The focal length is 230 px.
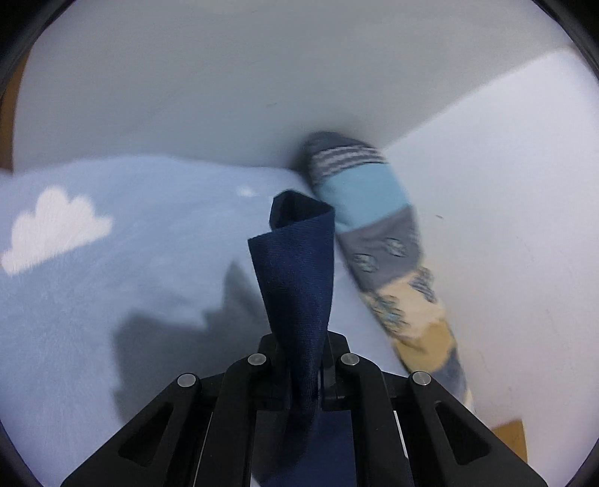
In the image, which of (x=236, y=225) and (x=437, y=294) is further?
(x=437, y=294)

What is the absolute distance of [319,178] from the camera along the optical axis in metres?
0.436

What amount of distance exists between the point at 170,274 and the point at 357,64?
38.1 cm

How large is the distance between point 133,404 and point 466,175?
104.7cm

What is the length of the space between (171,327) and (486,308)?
1114 mm

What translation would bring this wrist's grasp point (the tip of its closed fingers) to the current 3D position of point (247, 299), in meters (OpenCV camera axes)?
(-0.061, 0.015, 0.124)

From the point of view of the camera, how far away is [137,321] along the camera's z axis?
14.4cm

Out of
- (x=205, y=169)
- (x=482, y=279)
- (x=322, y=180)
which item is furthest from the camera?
(x=482, y=279)

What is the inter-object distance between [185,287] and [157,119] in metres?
0.182

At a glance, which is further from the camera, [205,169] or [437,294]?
[437,294]

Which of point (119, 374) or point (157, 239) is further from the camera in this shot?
point (157, 239)

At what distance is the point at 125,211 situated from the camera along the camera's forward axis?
0.560 ft

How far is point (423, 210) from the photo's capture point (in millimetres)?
812

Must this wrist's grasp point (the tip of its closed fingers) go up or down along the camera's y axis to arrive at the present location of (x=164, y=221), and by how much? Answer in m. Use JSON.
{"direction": "up", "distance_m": 0.069}

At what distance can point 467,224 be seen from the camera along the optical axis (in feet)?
2.463

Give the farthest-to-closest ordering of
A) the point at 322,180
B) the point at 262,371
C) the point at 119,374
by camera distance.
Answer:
the point at 322,180
the point at 119,374
the point at 262,371

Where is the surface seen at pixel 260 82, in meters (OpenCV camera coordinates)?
(-0.051, -0.210, 0.227)

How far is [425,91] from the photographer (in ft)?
1.476

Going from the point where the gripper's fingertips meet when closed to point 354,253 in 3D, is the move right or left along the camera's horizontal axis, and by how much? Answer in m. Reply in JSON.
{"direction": "right", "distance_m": 0.099}

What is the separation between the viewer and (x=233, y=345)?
0.210 meters

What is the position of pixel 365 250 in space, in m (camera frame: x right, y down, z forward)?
(0.121, -0.008, 0.437)

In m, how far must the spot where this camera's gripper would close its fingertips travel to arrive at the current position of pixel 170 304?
0.122

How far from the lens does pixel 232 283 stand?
0.812ft

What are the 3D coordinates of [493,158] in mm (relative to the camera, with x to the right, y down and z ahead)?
(752, -380, 632)

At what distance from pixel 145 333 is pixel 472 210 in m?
1.006

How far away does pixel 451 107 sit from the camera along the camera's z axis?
644mm

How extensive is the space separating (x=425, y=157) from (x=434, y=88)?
34.0 cm
